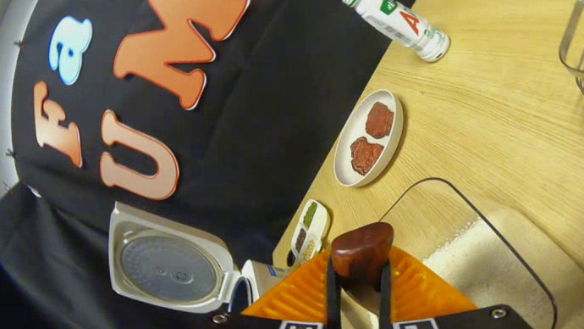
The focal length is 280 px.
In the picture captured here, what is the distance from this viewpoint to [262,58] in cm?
66.9

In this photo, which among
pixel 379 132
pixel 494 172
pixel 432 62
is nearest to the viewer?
pixel 494 172

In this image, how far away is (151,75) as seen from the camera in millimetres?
665

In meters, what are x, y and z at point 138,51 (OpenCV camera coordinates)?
(-0.460, -0.327, 0.625)

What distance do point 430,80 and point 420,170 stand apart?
7.14 inches

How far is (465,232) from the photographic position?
9.38 inches

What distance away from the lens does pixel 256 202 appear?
918 mm

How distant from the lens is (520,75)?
212 mm

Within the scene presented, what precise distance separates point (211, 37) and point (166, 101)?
23.7 cm

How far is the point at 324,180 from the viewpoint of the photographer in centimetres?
68.8

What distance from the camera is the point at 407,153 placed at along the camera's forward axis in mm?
402

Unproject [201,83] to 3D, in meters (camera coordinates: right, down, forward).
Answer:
(-0.256, -0.236, 0.692)

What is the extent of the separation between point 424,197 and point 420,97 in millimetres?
200

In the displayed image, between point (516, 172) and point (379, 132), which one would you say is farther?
point (379, 132)

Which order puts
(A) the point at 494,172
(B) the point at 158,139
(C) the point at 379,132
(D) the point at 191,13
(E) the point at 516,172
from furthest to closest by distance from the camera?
(B) the point at 158,139 > (D) the point at 191,13 > (C) the point at 379,132 > (A) the point at 494,172 > (E) the point at 516,172

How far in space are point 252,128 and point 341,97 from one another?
10.69 inches

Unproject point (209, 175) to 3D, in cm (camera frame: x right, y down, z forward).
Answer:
(-26.6, 4.7, 85.1)

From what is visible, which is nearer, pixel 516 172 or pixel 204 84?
pixel 516 172

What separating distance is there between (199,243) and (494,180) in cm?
44.9

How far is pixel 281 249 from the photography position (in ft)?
2.740

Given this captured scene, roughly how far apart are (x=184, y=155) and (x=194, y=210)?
24.5 cm

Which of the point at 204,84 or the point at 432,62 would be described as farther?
the point at 204,84

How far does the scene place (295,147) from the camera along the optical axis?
2.652ft
